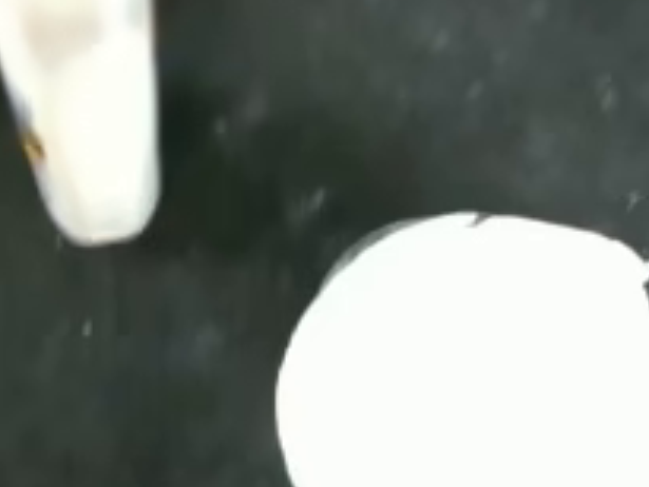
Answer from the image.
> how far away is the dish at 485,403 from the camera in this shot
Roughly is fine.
262mm
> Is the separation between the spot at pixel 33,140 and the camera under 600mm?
yes
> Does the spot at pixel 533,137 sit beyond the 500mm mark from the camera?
no
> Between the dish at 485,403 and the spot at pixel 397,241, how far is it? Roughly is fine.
48mm
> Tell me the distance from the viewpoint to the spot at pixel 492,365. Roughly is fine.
265mm
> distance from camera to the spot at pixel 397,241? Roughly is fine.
272mm
